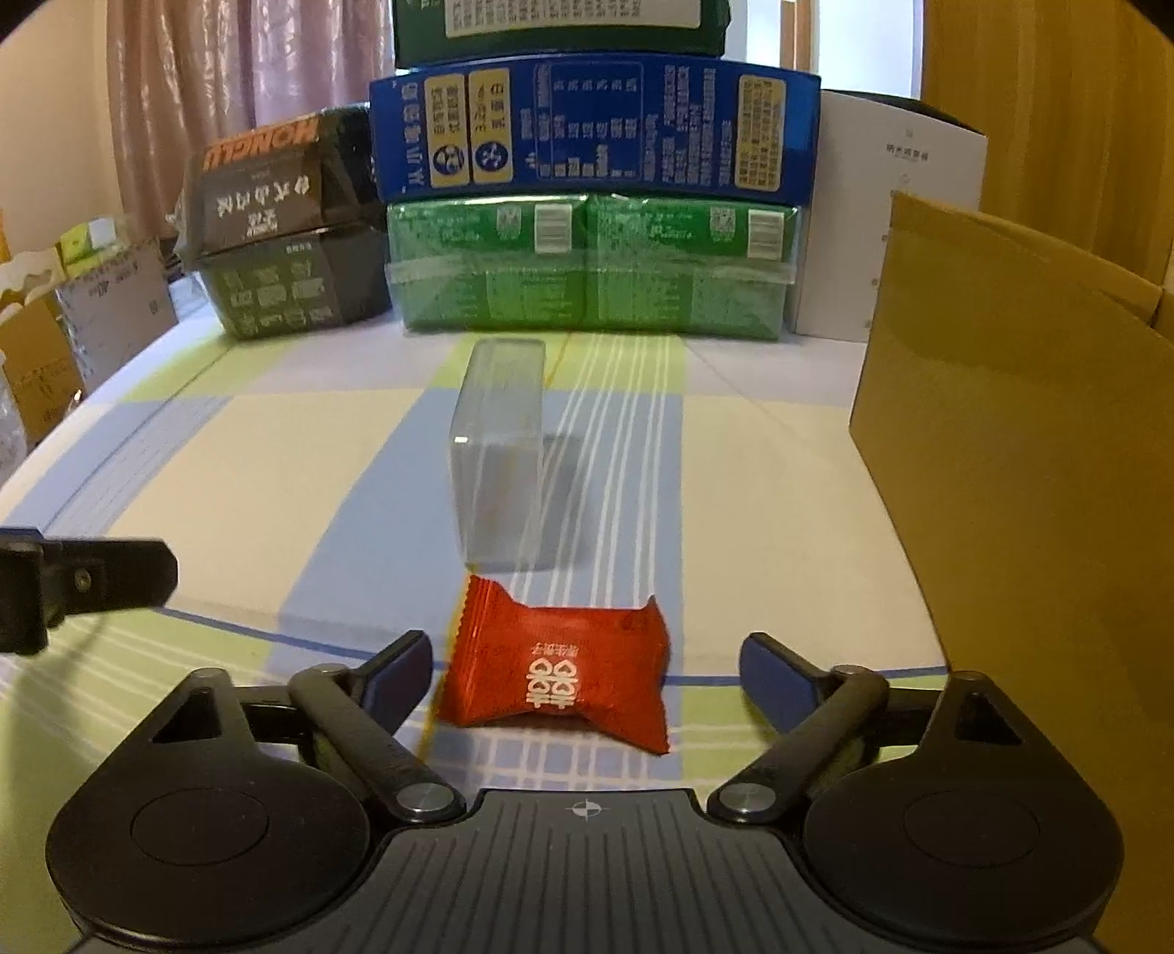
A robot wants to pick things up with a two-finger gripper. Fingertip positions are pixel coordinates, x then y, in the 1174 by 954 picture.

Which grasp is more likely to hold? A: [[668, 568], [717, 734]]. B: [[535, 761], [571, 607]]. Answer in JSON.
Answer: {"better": "B", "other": "slips"}

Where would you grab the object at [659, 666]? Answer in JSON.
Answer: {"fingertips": [[539, 587], [572, 764]]}

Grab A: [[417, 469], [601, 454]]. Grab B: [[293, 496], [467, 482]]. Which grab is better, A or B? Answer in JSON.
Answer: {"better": "A", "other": "finger_hits_object"}

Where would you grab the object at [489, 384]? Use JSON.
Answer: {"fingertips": [[445, 455], [575, 450]]}

